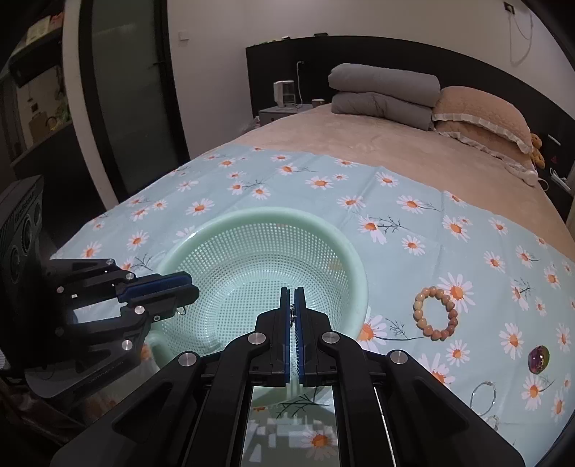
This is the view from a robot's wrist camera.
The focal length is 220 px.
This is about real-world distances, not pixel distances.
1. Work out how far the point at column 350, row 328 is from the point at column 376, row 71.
1298 mm
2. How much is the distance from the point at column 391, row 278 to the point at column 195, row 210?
368 mm
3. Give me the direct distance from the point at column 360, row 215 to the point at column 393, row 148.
446 mm
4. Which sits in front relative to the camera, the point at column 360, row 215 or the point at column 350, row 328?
The point at column 350, row 328
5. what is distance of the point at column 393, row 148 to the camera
645 mm
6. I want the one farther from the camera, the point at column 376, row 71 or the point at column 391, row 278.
The point at column 376, row 71
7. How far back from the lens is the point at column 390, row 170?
508 mm
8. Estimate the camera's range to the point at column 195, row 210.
415 mm
